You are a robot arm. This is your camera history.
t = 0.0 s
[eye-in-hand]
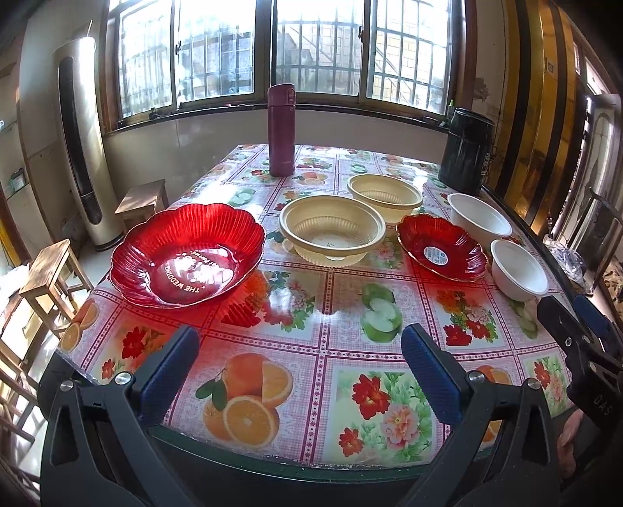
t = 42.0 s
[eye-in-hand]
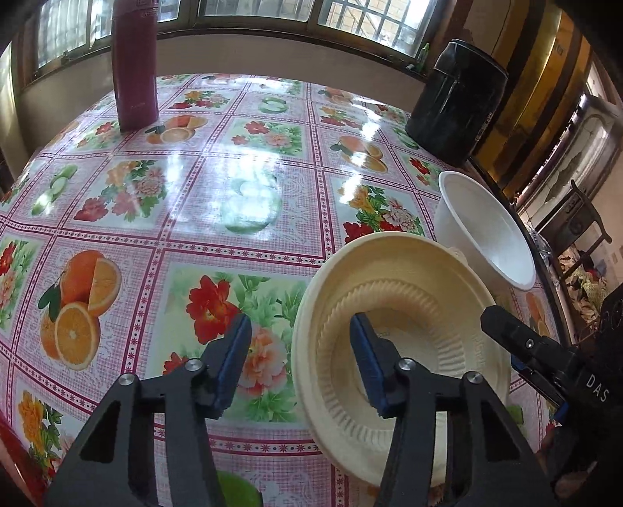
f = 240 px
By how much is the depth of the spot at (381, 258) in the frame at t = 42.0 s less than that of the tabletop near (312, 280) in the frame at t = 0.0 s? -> 13.6 cm
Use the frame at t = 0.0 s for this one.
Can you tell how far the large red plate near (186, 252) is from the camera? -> about 30.6 cm
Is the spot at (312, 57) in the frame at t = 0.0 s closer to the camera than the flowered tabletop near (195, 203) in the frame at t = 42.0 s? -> no
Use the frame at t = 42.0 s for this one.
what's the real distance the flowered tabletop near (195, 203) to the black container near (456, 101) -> about 44.2 cm
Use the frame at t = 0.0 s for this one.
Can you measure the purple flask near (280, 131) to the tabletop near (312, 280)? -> about 35.2 cm
